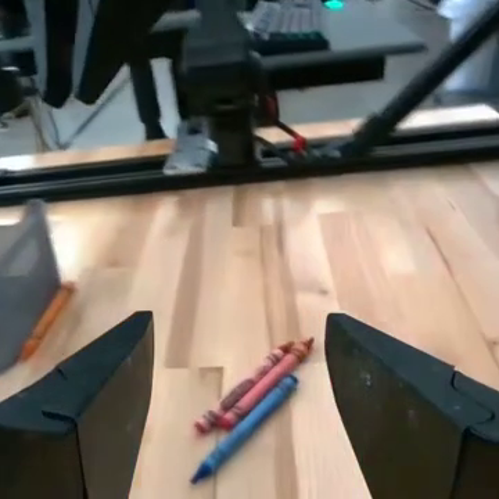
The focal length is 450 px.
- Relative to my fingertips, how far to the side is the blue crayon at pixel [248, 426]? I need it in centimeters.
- 1.8 centimeters right.
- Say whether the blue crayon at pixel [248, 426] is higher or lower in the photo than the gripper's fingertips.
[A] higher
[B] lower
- B
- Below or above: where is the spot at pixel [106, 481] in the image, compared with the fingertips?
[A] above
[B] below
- B
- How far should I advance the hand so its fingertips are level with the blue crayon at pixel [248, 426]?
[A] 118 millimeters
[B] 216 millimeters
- A
